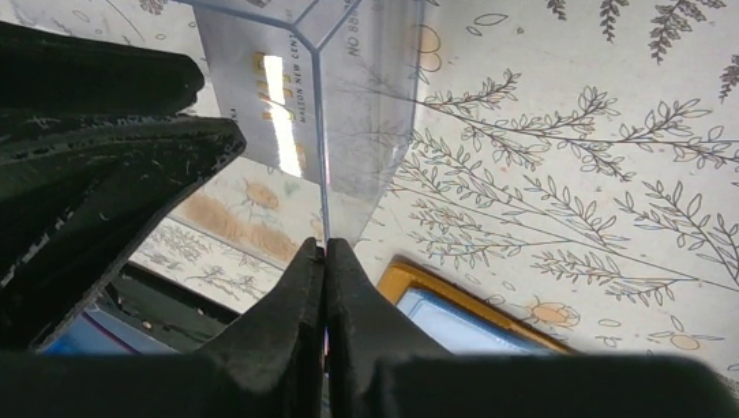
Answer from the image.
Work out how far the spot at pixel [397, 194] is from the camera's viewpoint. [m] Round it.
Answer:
The spot at pixel [397, 194] sits about 0.24 m away.
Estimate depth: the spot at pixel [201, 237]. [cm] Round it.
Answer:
35 cm from the camera.
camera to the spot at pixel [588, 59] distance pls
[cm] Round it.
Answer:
16 cm, roughly.
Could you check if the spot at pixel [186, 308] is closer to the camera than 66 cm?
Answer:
Yes.
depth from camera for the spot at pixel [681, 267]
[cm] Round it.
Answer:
Depth: 20 cm.
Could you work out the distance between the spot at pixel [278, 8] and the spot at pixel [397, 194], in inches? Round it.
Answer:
4 in
